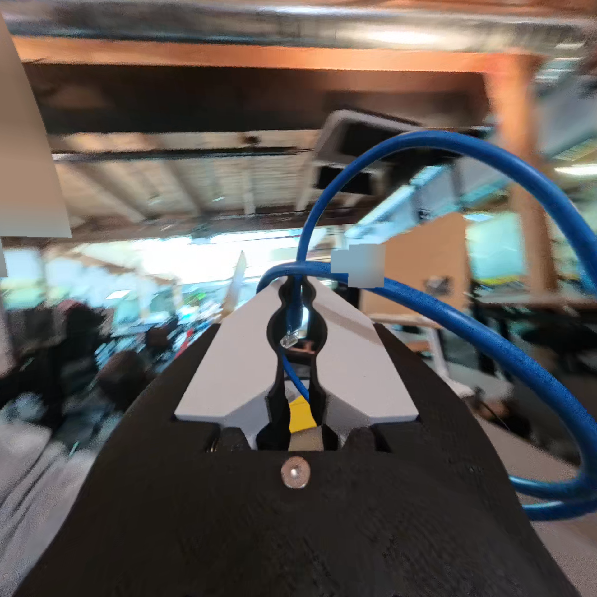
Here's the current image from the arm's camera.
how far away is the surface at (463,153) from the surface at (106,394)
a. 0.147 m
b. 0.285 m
b
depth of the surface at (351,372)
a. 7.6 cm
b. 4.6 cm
a
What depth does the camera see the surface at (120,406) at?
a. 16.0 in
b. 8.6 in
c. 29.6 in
b
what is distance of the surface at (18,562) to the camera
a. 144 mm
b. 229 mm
b
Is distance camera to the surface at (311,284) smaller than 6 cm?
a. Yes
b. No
b
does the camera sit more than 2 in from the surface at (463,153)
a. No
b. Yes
b
